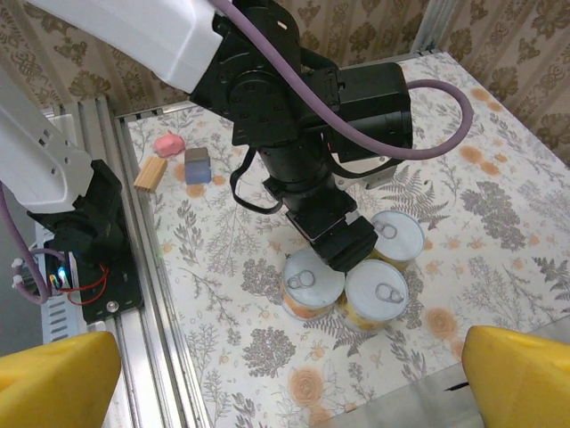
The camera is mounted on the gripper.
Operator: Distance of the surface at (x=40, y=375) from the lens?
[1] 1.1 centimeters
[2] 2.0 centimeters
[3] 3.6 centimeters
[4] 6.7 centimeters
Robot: [4] 6.7 centimeters
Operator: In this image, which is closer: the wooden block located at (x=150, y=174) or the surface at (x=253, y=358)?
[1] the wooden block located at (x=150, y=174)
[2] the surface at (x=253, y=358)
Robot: [2] the surface at (x=253, y=358)
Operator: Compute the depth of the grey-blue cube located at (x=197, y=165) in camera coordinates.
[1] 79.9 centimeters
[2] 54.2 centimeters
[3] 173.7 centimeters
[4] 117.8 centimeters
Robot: [2] 54.2 centimeters
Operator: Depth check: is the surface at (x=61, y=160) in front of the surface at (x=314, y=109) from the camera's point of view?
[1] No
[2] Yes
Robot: [1] No
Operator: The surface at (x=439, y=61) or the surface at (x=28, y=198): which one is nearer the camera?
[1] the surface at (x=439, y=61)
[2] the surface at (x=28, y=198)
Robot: [2] the surface at (x=28, y=198)
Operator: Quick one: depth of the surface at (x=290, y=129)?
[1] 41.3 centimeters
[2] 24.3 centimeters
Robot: [2] 24.3 centimeters
